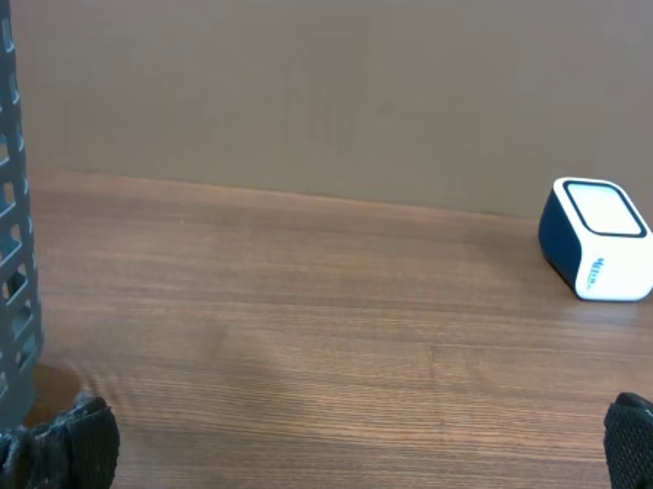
> How far does the white cube-shaped scanner lie from the point of view of this shot?
Roughly 17.9 in from the viewpoint.
> left/right distance from the fingertips to the white cube-shaped scanner
9.0 in to the right, more or less.
